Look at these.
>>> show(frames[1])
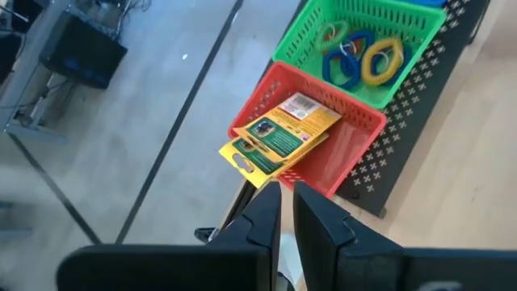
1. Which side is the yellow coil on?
Right.
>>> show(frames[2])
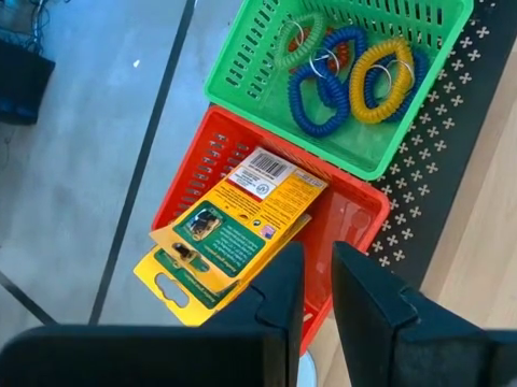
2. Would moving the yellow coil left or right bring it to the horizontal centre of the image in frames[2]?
Left.
